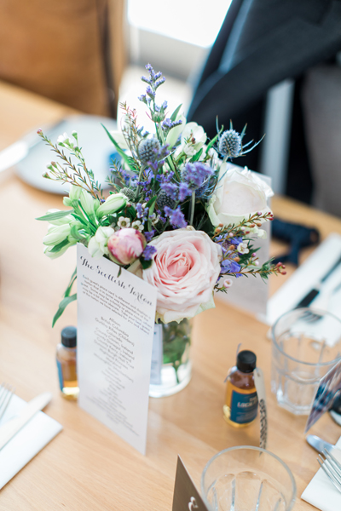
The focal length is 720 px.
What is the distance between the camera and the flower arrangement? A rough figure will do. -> 674 mm
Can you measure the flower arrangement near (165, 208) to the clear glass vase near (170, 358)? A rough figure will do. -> 226 mm
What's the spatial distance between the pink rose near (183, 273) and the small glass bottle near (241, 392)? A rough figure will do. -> 186 mm
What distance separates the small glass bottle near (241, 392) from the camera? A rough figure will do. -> 803 mm
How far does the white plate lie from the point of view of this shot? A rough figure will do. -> 1256 mm
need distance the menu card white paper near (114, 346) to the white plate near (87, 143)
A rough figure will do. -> 581 mm
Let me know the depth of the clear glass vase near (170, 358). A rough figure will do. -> 830 mm
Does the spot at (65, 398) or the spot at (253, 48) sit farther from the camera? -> the spot at (253, 48)
